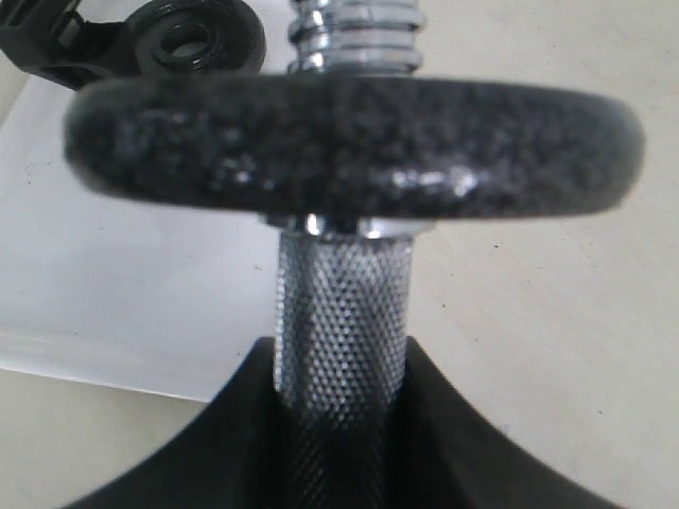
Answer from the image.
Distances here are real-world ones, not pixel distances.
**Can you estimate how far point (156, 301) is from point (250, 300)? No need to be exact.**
0.05 meters.

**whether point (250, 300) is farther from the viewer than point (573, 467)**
Yes.

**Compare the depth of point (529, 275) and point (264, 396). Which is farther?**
Point (529, 275).

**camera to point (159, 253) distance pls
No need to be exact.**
0.26 meters.

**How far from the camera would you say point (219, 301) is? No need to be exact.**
0.25 meters.

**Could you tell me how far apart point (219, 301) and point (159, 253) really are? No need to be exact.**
0.04 meters.

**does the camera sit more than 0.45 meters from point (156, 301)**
No.

